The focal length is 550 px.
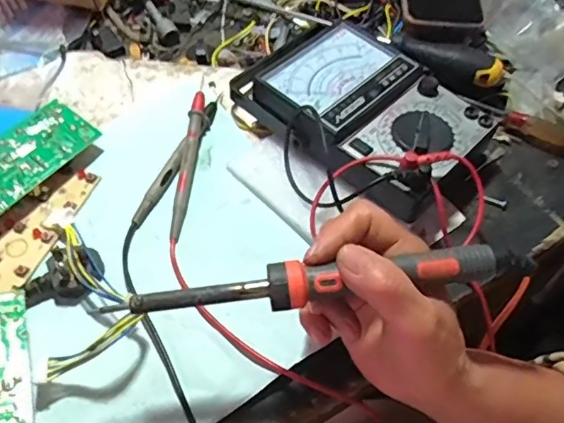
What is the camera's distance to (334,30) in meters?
0.464

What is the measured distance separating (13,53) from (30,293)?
0.239 meters

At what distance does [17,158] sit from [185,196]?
0.126 m

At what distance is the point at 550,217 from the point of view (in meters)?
0.423

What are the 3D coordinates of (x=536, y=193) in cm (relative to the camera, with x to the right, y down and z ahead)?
(20.1, -1.4, 43.6)

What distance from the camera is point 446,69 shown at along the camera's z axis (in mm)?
469

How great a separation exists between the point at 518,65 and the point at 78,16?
0.417 metres

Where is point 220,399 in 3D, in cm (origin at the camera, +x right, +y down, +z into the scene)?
(-3.7, 11.3, 33.2)

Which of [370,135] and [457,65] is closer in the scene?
[370,135]

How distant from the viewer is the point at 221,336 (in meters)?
0.357

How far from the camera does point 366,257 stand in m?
0.278

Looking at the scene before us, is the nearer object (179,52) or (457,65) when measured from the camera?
(457,65)

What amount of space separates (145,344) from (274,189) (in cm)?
14.5

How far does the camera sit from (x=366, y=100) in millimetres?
420

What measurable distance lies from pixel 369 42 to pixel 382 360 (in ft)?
0.889

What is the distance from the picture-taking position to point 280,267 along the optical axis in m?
0.288

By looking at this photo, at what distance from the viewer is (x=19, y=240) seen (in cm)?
39.3

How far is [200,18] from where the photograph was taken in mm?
545

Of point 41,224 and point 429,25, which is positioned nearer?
point 41,224

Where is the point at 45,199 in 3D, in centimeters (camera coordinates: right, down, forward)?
(-17.8, -0.9, 41.5)

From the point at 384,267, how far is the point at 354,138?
15.3 centimetres

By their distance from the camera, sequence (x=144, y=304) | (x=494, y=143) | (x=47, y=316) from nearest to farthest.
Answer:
(x=144, y=304), (x=47, y=316), (x=494, y=143)

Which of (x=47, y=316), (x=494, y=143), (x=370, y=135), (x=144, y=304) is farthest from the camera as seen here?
(x=494, y=143)
